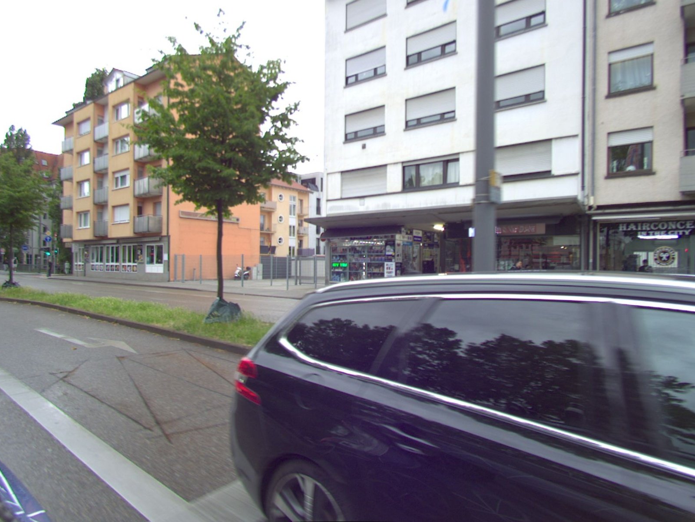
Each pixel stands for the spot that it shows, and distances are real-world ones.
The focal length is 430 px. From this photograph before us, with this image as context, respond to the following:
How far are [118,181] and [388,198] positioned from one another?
2756 cm

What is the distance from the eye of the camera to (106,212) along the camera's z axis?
4067 cm

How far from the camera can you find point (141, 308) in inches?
488

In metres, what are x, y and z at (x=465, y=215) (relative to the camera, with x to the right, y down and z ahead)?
(4.98, -1.89, 18.37)

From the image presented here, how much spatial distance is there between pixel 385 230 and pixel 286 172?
38.9 ft

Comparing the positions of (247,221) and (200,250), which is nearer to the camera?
(200,250)

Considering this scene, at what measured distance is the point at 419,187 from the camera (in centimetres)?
2052

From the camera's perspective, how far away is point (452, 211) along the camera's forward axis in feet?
58.8

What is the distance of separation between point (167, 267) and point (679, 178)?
32106 mm

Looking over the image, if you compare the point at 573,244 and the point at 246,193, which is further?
the point at 573,244

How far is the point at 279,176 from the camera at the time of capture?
9.63m

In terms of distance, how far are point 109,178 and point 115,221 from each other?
3.80 metres

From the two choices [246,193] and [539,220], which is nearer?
[246,193]

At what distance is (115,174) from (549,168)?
1393 inches

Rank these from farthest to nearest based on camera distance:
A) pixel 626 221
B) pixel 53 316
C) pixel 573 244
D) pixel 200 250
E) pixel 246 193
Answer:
pixel 200 250, pixel 573 244, pixel 626 221, pixel 53 316, pixel 246 193

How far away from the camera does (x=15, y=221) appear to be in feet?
61.7

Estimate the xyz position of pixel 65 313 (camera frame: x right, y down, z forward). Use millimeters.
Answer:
(-8597, 1555, 13164)

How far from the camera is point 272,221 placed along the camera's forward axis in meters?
55.5

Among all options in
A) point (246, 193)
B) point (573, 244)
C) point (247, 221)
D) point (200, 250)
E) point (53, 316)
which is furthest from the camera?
point (247, 221)

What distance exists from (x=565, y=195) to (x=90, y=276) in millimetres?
43095

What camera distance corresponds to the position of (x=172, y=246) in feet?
113

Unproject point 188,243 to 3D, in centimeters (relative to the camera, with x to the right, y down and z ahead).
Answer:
(-1308, -136, 3546)

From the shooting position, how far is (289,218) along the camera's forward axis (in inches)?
2283
